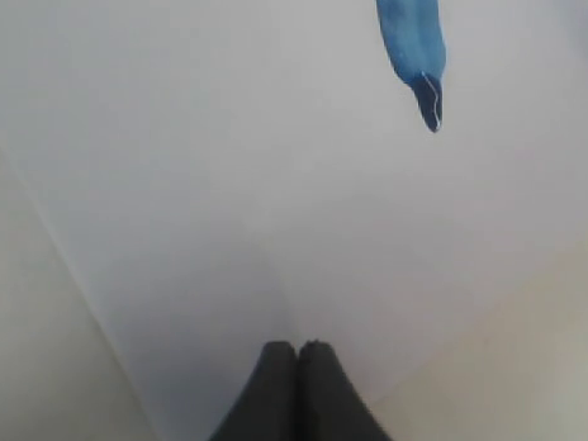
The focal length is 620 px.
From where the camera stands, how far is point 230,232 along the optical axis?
129 mm

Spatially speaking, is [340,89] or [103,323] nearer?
[103,323]

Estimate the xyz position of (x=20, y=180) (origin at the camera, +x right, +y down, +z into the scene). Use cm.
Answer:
(-4.9, -0.7, 11.2)

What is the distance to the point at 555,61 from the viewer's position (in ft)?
0.617

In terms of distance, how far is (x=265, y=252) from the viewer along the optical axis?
0.132m

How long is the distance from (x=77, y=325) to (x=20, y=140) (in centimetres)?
3.5

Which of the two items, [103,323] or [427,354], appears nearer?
[103,323]

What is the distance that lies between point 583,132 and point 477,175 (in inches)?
1.84

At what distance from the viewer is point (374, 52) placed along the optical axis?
156 mm

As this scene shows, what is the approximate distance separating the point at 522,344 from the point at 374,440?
91 millimetres

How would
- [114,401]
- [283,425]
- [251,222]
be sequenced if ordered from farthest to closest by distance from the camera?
1. [251,222]
2. [114,401]
3. [283,425]

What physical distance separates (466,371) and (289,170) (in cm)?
6.4

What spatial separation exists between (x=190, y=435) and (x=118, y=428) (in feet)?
0.044

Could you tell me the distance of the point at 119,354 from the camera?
0.114m

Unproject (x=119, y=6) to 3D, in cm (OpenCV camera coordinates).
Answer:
(-3.5, -4.3, 12.7)

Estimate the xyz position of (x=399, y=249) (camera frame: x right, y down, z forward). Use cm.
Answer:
(2.5, 0.7, 14.8)

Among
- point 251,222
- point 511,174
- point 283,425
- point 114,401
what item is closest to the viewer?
point 283,425

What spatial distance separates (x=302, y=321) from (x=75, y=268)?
47mm

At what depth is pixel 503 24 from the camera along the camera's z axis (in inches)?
7.09

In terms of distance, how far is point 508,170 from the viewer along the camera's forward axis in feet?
0.562

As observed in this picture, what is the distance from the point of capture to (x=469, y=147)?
0.166 m

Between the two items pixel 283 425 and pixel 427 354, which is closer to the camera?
pixel 283 425

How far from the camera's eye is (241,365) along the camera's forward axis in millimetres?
124
